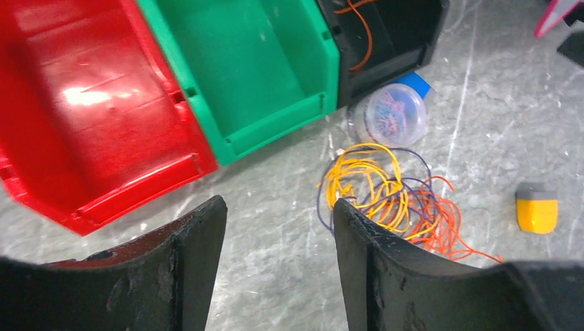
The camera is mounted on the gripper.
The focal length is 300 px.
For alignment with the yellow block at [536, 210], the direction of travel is right.
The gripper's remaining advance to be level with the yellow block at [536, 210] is 10.8 centimetres.
